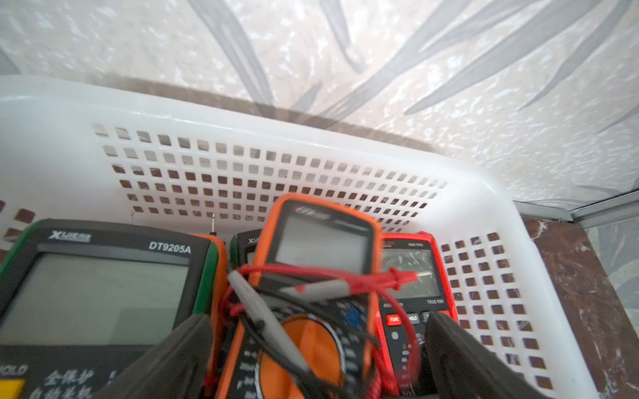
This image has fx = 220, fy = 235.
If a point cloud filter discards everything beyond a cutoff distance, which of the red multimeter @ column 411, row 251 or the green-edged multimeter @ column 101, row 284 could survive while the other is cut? the green-edged multimeter
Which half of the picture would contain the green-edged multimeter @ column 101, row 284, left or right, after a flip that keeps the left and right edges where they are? left
